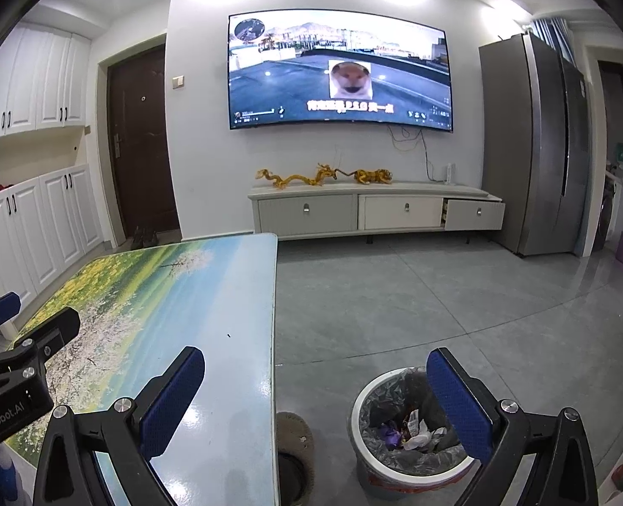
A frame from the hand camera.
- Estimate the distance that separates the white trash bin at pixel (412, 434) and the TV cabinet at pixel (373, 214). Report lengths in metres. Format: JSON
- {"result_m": 1.330}
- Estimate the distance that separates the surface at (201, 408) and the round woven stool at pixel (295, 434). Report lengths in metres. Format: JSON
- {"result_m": 0.437}
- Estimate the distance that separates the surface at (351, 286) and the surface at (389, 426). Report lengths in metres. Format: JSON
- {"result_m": 0.861}
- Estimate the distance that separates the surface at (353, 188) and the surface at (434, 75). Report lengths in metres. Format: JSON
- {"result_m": 1.090}
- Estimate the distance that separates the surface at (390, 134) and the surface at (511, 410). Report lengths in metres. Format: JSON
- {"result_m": 1.884}
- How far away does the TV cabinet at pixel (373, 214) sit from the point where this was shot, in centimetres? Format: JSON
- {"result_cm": 157.3}
